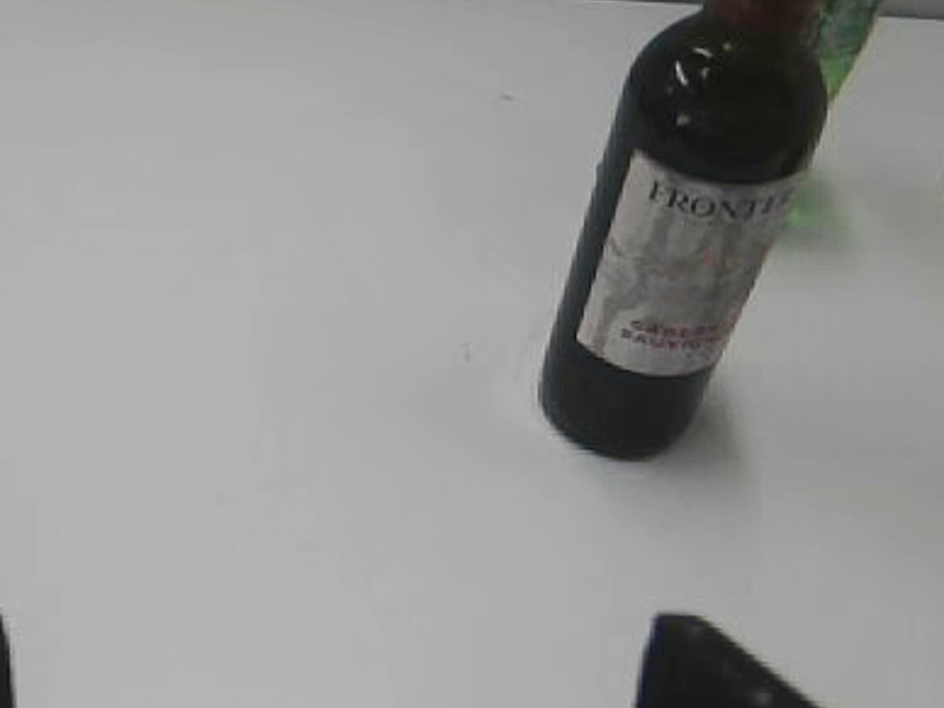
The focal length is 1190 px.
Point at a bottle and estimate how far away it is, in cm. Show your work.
Position in the image: (718, 122)
Edges: (619, 106), (806, 169)
Span in the image = √((806 - 619)² + (169 - 106)²) = 197 px
Physical span ≈ 5.8 cm
Depth = focal length · physical span / span in the image = 1190 · 5.8 / 197 = 35.0 cm
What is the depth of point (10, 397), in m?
0.472
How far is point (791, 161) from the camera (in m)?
0.353
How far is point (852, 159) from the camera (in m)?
0.616
